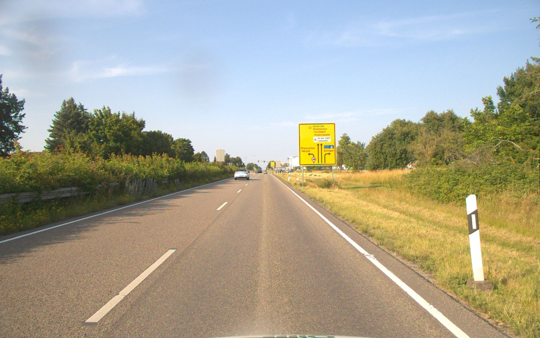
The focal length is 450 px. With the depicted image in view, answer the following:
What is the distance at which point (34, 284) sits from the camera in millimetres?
5894

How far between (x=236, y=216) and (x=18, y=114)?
126 feet

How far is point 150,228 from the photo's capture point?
37.4ft

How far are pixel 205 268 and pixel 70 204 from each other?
32.3ft

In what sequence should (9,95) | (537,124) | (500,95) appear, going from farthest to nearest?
(9,95) → (500,95) → (537,124)

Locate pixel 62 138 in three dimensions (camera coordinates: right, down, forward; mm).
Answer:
(-29714, -3720, 63795)

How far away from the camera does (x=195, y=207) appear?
1768 cm

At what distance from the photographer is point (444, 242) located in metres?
9.75

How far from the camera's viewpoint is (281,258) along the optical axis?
25.4ft

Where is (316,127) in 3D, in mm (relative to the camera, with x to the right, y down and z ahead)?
(3412, -2971, 36587)

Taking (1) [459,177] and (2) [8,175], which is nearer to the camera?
(2) [8,175]

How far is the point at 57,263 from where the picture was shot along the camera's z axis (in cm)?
726

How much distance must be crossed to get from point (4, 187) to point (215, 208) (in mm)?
7307

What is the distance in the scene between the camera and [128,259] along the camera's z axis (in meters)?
7.53

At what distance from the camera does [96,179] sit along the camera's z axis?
16897 mm

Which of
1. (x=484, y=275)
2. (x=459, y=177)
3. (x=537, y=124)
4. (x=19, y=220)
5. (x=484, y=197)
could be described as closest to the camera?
(x=484, y=275)

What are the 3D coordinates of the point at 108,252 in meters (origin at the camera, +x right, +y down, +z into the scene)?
(-2.98, 1.48, 8.18)

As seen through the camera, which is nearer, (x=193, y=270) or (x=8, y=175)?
(x=193, y=270)

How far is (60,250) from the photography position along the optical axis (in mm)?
8380

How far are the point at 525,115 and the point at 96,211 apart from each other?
32.5 metres

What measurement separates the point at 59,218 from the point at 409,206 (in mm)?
13894

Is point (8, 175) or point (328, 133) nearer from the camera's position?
point (8, 175)

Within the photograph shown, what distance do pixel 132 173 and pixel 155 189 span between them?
184 cm
